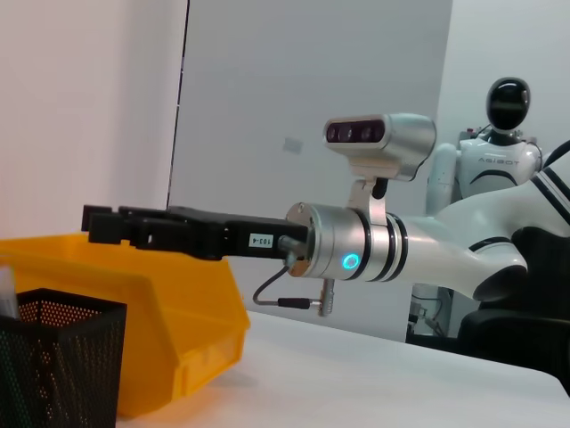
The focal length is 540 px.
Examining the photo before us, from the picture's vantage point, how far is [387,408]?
0.52m

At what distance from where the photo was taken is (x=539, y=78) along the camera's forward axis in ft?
7.59

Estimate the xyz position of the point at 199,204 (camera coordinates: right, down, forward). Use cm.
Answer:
(-12.5, -1.8, 85.1)

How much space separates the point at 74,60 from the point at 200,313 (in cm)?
34.3

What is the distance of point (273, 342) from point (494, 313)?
89.2 cm

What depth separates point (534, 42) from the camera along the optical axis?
2307 mm

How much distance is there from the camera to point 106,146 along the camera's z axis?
721 mm

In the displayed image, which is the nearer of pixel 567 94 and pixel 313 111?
pixel 313 111

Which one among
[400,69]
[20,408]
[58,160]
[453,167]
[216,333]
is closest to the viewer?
[20,408]

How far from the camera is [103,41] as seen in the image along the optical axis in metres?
0.69

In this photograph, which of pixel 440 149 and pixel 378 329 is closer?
pixel 378 329

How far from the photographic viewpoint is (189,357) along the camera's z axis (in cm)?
41.8

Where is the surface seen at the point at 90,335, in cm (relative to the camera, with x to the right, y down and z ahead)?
(-11.3, 7.2, 32.9)

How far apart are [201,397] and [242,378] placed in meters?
0.07

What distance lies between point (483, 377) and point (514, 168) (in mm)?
1628

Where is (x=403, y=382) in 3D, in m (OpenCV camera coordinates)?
(0.135, 0.182, 0.595)

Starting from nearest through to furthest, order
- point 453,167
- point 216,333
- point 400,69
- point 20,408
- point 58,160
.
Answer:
point 20,408 → point 216,333 → point 58,160 → point 400,69 → point 453,167

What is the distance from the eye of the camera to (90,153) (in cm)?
69.6

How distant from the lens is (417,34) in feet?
2.50

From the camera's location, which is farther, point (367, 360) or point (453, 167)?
point (453, 167)

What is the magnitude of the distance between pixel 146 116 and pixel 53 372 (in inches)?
21.41

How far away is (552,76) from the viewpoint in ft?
7.54

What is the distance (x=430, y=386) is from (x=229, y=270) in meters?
0.26
